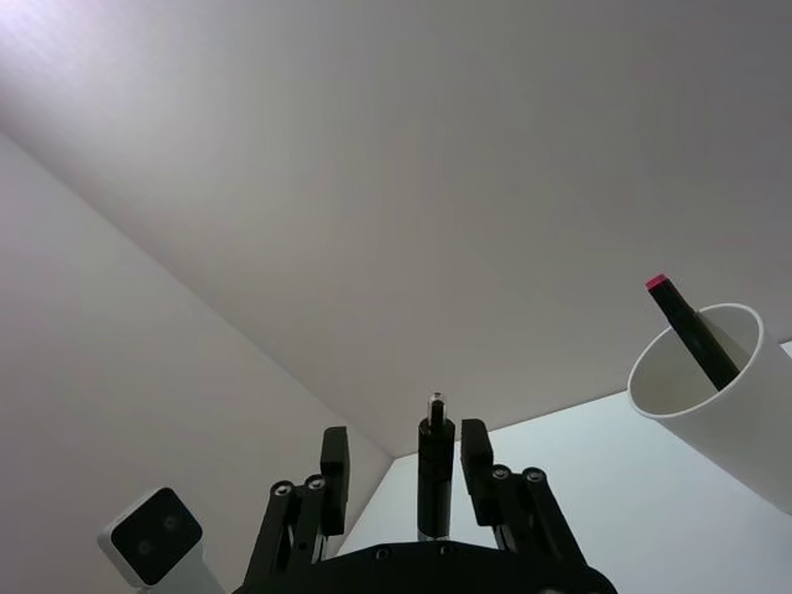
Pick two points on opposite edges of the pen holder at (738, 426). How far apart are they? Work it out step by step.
Real span ≈ 7.3 cm
Opposite edges: (702, 453), (777, 343)
Span in the image = √((777 - 702)² + (453 - 343)²) = 133 px
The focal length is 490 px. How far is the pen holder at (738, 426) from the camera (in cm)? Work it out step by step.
Depth = focal length × real span / span in the image = 490 × 7.3 / 133 = 26.9 cm
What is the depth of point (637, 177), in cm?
36.2
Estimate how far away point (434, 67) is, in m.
0.39
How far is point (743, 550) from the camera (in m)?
0.30
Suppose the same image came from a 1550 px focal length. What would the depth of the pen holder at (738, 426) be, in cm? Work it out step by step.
Depth = focal length × real span / span in the image = 1550 × 7.3 / 133 = 85.1 cm
